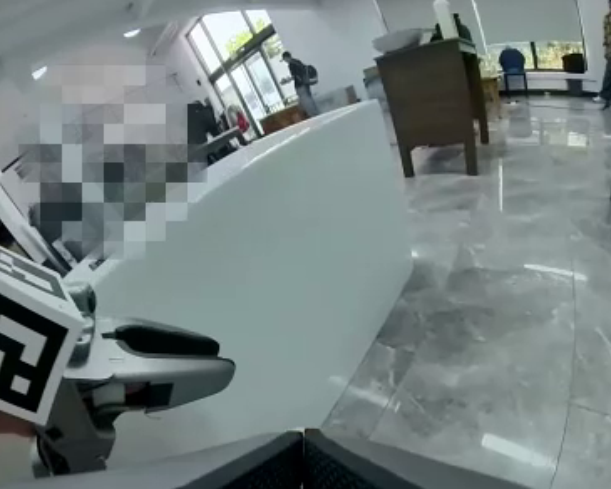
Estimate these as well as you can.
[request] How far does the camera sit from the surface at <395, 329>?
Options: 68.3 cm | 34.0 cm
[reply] 68.3 cm
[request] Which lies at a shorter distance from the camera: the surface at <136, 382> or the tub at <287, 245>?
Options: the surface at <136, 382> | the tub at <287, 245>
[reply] the surface at <136, 382>
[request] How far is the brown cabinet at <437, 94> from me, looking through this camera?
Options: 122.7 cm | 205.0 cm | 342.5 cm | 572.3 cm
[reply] 122.7 cm
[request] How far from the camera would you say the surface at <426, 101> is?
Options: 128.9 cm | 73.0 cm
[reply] 128.9 cm
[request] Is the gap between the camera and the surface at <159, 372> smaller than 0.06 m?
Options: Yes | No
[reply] No
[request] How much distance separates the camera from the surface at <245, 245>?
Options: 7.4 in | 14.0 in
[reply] 14.0 in
